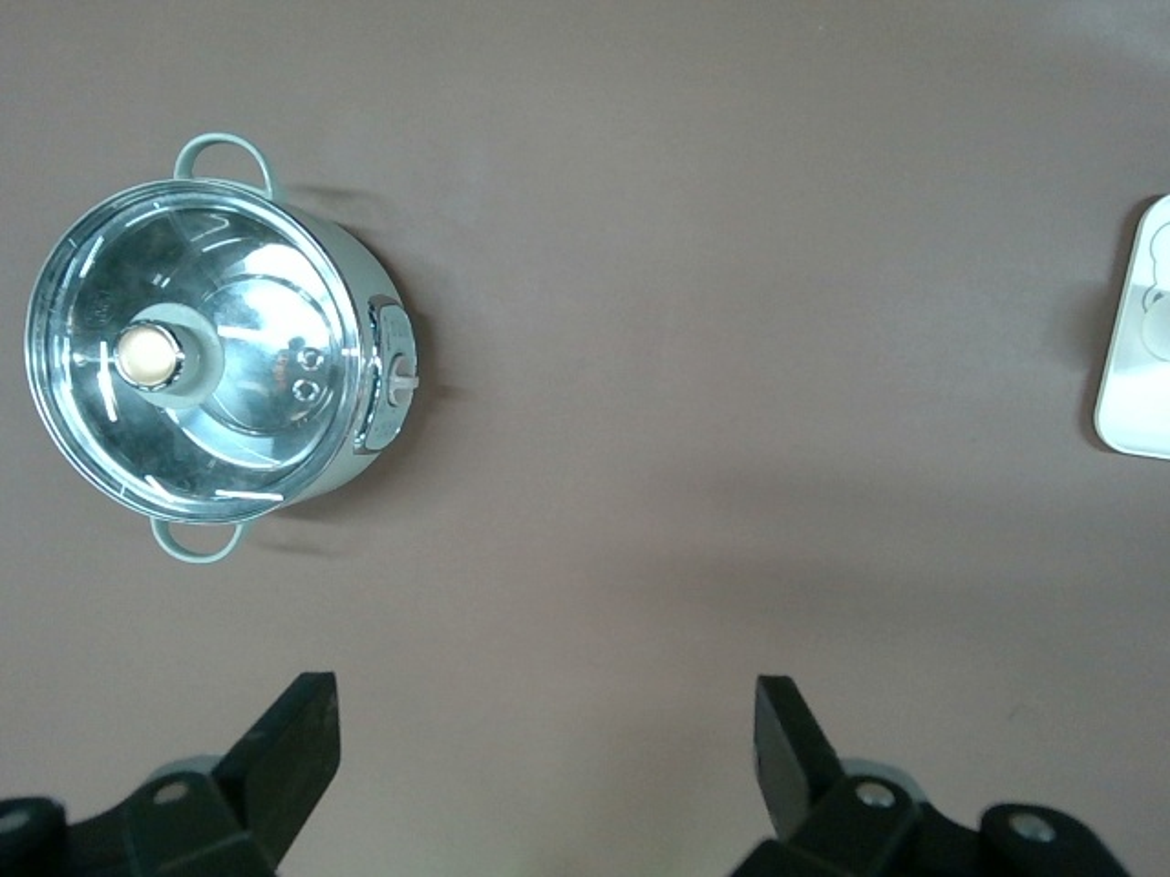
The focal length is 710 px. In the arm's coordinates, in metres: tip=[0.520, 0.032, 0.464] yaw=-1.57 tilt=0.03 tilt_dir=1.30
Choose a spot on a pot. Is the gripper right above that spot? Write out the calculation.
Pot: at (212, 377)
Going straight down, the gripper lands at: (595, 473)
Error right in the image ≈ -0.248 m
Error up in the image ≈ 0.088 m
Image right, in the arm's axes = (cos(yaw), sin(yaw)) = (cos(-1.57), sin(-1.57)) = (0.001, -1.000)
Image up, in the arm's axes = (-sin(yaw), cos(yaw)) = (1.000, 0.001)
Move = error right × image right + error up × image up = -0.248 × (0.001, -1.000) + 0.088 × (1.000, 0.001) = (0.088, 0.248) m
Goal = tip + move = (0.520, 0.032) + (0.088, 0.248) = (0.608, 0.280) m
Length of the move = √(0.088² + 0.248²) = 0.263 m
Lined up (within 0.02 m)? 0.263 ≥ 0.02, so no
